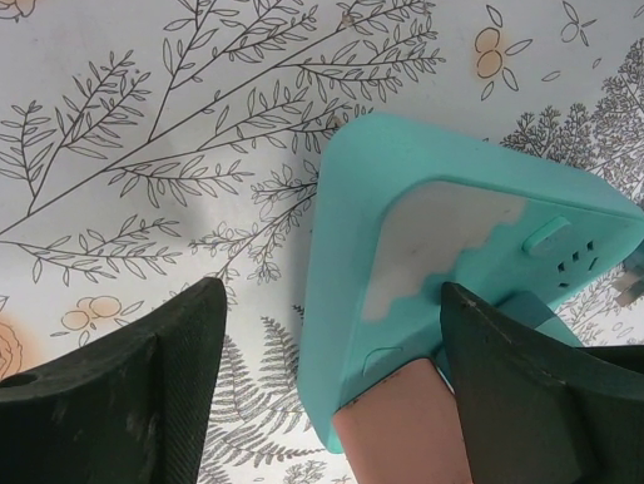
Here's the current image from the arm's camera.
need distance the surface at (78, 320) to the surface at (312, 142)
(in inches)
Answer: Somewhere around 3.8 inches.
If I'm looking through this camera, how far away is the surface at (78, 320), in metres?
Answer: Its depth is about 0.164 metres.
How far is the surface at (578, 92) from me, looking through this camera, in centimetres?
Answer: Maybe 17.9 centimetres.
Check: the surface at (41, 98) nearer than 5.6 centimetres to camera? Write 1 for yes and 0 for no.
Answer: 0
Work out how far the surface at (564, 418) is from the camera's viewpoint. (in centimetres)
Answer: 6.6 centimetres.
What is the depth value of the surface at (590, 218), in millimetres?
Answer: It's about 160 millimetres away.
